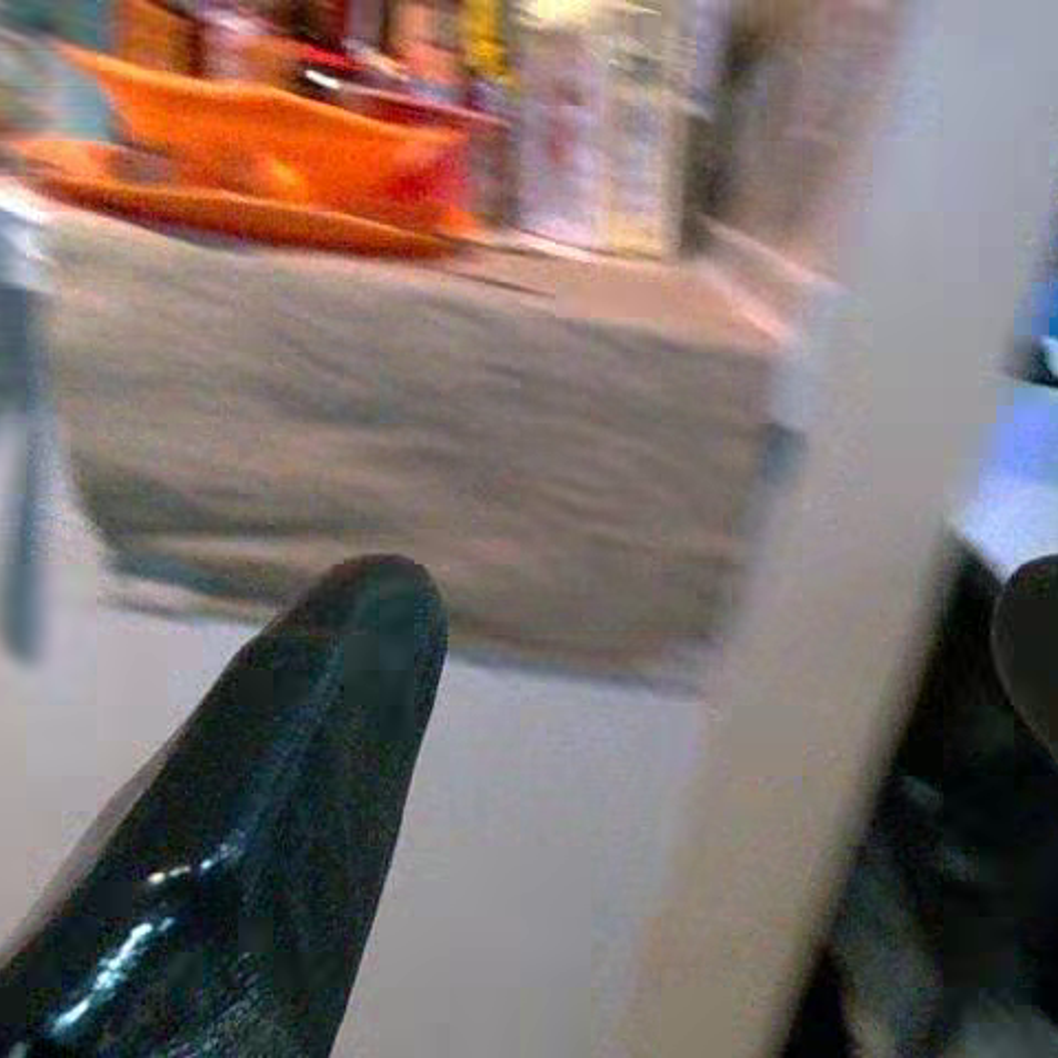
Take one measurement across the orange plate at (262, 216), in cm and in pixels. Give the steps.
Real size ≈ 21.4 cm
Edges: (20, 156), (420, 256)
Size in pixels = √((420 − 20)² + (256 − 156)²) = 412 px
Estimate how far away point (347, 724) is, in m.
0.07
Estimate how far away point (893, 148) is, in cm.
38.7
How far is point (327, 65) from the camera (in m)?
0.73
